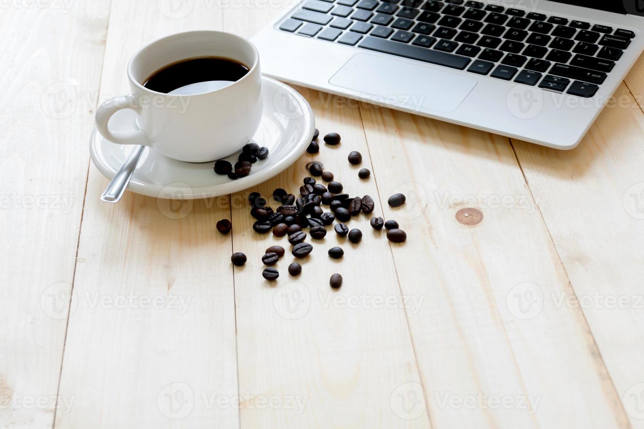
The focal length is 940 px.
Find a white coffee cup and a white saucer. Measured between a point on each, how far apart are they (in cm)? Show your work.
White coffee cup: at (190, 112), depth ≈ 59.3 cm
White saucer: at (201, 177), depth ≈ 62.5 cm
Difference across the image ≈ 4.0 cm
Depth difference = 62.5 − 59.3 = 3.2 cm
Distance = √(difference across the image² + depth difference²) = √(4.0² + 3.2²) = 5.1 cm
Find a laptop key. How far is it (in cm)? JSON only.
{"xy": [415, 53], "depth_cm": 71.1}
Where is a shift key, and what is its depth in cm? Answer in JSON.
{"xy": [578, 73], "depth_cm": 66.7}
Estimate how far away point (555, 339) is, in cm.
53.6
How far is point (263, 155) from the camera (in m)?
0.635
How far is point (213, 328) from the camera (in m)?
0.551
